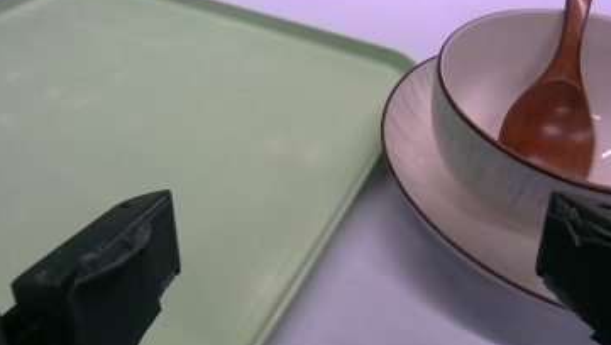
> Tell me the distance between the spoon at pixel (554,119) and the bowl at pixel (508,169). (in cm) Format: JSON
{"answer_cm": 6.6}
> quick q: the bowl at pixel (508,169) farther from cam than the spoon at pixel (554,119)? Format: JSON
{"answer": false}
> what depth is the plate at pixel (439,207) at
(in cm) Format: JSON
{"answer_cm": 18.4}
